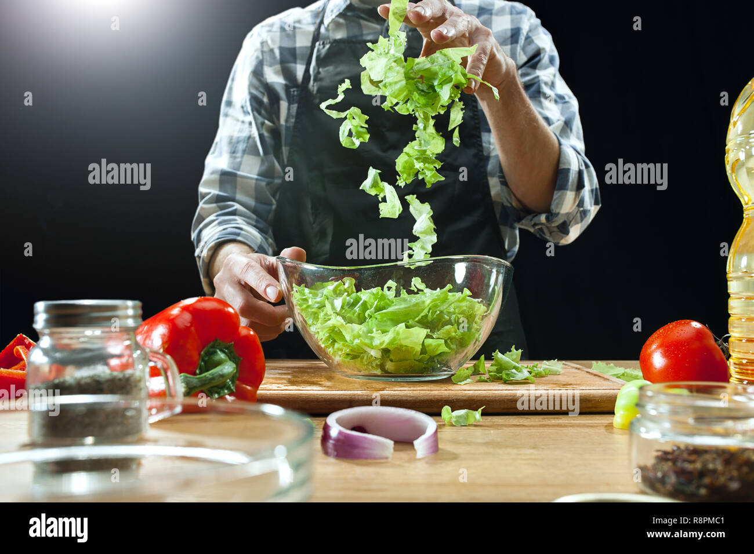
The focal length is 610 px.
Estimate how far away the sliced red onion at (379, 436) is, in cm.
74.4
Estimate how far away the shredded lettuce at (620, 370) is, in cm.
132.3
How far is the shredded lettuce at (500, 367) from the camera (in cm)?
122.8
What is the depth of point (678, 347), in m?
1.050
